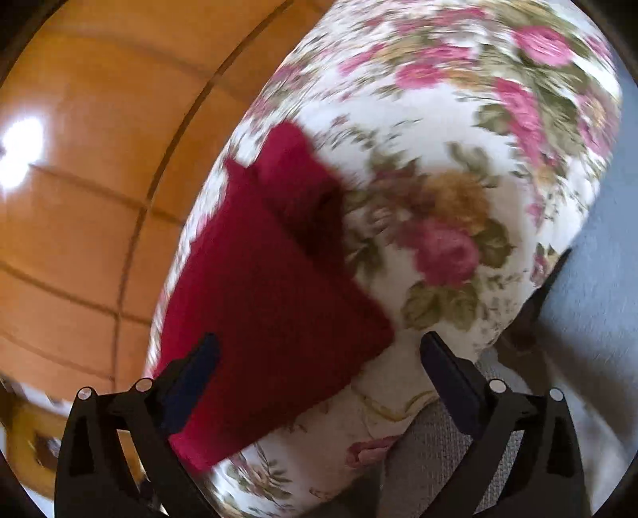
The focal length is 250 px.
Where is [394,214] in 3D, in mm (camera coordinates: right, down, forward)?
(37, -24, 112)

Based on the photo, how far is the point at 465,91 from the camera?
8.9cm

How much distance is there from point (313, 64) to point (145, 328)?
90.8 centimetres

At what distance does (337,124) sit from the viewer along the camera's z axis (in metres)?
0.165

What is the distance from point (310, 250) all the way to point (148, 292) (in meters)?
0.738

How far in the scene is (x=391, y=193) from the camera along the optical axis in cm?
11.4

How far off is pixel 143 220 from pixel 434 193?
0.699 m

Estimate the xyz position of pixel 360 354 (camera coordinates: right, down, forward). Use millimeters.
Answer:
(20, 42, 109)

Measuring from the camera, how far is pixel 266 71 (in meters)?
0.492

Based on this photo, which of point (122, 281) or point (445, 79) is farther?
point (122, 281)

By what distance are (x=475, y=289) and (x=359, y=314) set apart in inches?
2.13

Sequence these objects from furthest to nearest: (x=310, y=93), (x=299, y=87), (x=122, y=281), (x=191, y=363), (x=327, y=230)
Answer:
(x=122, y=281), (x=299, y=87), (x=310, y=93), (x=327, y=230), (x=191, y=363)

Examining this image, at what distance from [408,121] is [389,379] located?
13.4 cm

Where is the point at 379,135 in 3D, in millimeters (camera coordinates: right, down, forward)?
(36, -76, 126)

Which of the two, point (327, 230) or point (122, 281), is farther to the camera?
point (122, 281)

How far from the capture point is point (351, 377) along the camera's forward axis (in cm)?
11.1

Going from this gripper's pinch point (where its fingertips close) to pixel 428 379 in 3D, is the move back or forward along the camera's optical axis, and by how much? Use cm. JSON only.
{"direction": "back", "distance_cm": 4.1}

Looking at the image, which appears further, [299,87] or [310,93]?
[299,87]

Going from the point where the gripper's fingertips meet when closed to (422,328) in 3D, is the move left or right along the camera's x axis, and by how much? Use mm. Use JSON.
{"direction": "right", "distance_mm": 44}

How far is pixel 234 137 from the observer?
45.8 centimetres

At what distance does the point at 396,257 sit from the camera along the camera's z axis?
109mm

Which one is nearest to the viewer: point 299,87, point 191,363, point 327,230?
point 191,363

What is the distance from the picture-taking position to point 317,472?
0.337 ft

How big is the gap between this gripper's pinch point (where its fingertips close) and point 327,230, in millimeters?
58

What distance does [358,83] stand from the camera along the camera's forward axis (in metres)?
0.166

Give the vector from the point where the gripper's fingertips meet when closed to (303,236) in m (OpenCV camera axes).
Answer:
(-0.010, -0.055, 0.024)

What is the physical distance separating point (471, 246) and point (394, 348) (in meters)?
0.055
